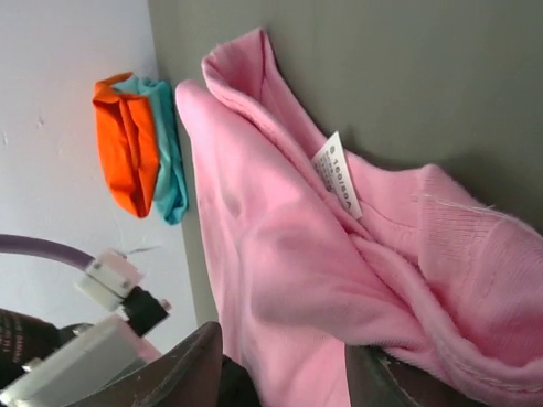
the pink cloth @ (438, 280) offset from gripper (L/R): 3.9 centimeters right.
